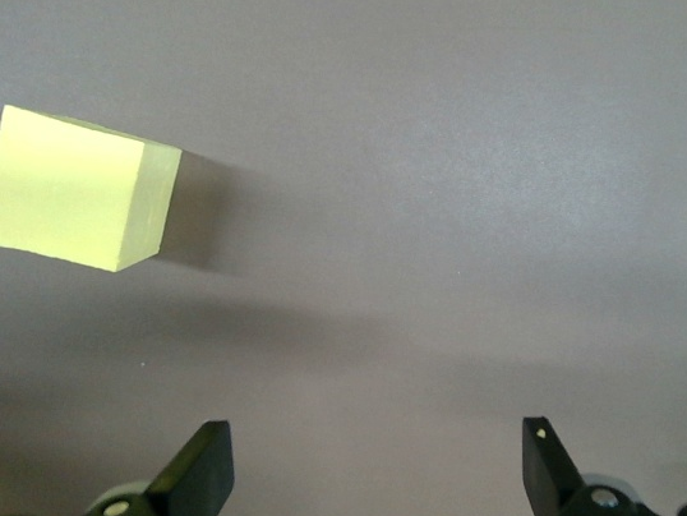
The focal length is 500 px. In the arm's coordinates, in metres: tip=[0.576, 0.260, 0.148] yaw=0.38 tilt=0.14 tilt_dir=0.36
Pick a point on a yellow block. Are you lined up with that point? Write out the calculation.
Yellow block: at (86, 188)
Where the gripper would land: (360, 311)
Offset right in the image ≈ -0.128 m
Offset up in the image ≈ 0.079 m
Image right, in the arm's axes = (cos(yaw), sin(yaw)) = (cos(0.38), sin(0.38)) = (0.929, 0.371)
Image up, in the arm's axes = (-sin(yaw), cos(yaw)) = (-0.371, 0.929)
Move = offset right × image right + offset up × image up = -0.128 × (0.929, 0.371) + 0.079 × (-0.371, 0.929) = (-0.148, 0.026) m
Goal = tip + move = (0.576, 0.260) + (-0.148, 0.026) = (0.428, 0.286) m
Length of the move = √((-0.148)² + 0.026²) = 0.150 m
Lined up (within 0.02 m)? 0.150 ≥ 0.02, so no
